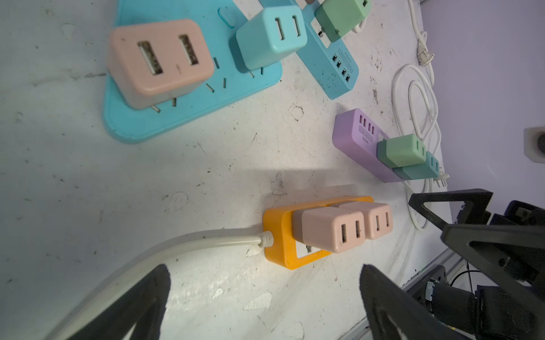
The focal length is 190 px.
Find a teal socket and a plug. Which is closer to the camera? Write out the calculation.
Teal socket: pixel (426, 170), depth ~ 26.7 cm
Plug: pixel (271, 36), depth ~ 12.3 cm
Depths: 12.3 < 26.7
Closer to the camera: plug
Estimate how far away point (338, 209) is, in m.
0.160
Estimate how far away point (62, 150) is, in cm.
12.0
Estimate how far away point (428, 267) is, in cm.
40.5
